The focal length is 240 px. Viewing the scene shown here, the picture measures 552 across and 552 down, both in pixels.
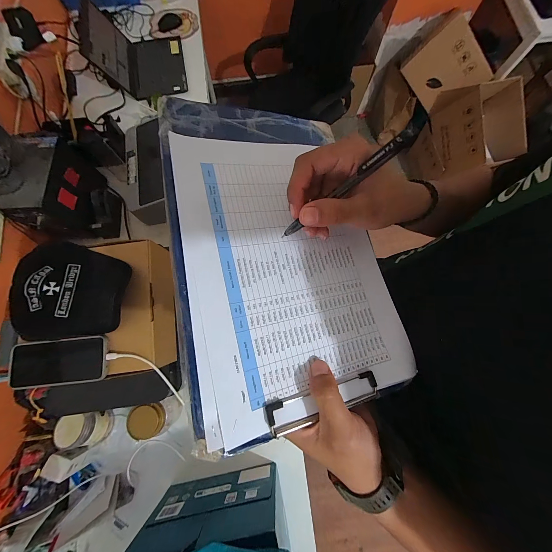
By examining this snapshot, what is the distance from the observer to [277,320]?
9.23 inches

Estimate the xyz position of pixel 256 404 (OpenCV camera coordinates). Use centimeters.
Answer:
(-1.7, 11.0, 20.5)

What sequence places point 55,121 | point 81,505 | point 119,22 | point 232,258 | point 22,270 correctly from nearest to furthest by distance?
point 232,258 < point 22,270 < point 81,505 < point 55,121 < point 119,22

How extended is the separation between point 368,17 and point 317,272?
1.680 m

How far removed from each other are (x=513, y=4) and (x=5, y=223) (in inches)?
87.09

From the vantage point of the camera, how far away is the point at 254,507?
51.7 centimetres

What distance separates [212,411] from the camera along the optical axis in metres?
0.192

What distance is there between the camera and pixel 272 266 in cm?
25.0

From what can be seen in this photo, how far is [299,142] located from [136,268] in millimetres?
384

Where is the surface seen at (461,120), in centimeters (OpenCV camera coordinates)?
(100.8, -84.6, 130.1)

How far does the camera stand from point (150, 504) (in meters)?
0.663

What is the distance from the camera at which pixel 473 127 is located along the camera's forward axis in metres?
1.286

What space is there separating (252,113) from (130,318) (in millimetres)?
406

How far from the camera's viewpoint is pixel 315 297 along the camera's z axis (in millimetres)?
255

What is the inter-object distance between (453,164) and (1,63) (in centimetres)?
197.3

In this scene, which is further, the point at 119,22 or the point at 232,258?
the point at 119,22

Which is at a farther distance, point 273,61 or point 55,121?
point 273,61

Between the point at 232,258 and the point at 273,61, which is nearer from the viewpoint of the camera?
the point at 232,258

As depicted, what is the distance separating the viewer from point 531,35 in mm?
1098

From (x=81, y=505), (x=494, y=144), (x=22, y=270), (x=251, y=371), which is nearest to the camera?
(x=251, y=371)

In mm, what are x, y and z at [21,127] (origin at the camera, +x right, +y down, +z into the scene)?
(-817, -476, 768)

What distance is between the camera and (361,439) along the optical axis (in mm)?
198

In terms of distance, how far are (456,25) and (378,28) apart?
0.365 m
